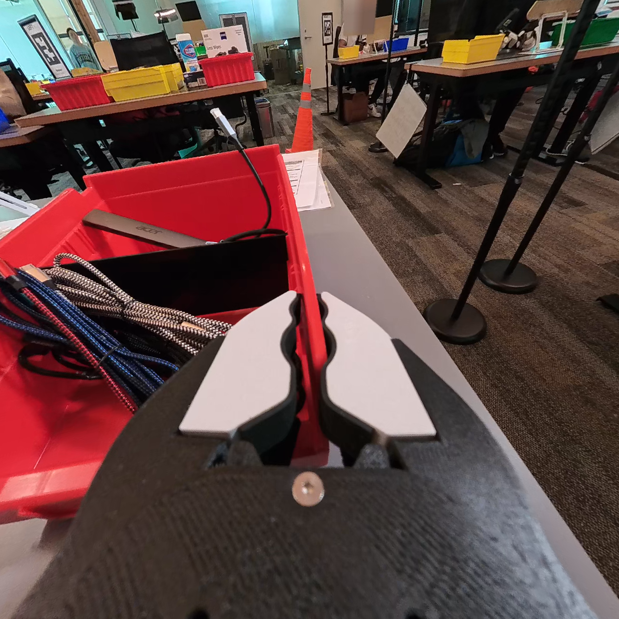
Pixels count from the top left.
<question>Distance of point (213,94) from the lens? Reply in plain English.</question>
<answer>Estimated at 4.2 ft.</answer>
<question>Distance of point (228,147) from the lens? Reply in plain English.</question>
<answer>Estimated at 10.9 ft.</answer>
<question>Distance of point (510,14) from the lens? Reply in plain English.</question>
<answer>Estimated at 5.2 ft.</answer>
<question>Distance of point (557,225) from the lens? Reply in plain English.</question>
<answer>Estimated at 5.0 ft.</answer>
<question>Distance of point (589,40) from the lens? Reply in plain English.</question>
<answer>Estimated at 5.3 ft.</answer>
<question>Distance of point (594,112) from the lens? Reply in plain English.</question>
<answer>Estimated at 2.6 ft.</answer>
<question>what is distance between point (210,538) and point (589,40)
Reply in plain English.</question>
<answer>9.5 ft or so.</answer>
